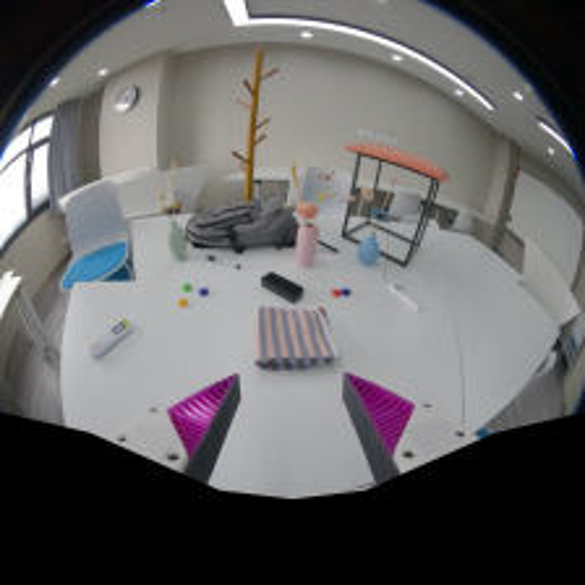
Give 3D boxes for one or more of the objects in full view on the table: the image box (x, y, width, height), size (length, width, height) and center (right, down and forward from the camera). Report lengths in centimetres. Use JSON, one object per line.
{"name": "striped folded cloth", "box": [256, 306, 84, 65], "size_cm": [18.0, 16.8, 3.8], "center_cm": [0.5, 10.8, 54.4]}

